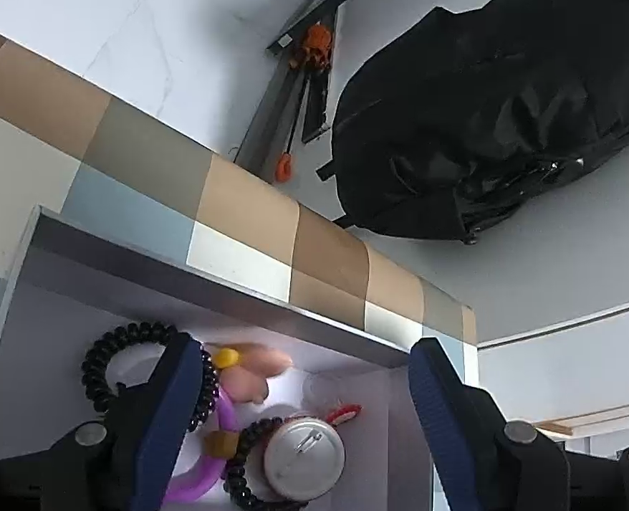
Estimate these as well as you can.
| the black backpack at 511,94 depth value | 0.37 metres. |
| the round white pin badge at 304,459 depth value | 0.19 metres. |
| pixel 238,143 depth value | 0.84 metres. |
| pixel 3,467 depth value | 0.07 metres. |
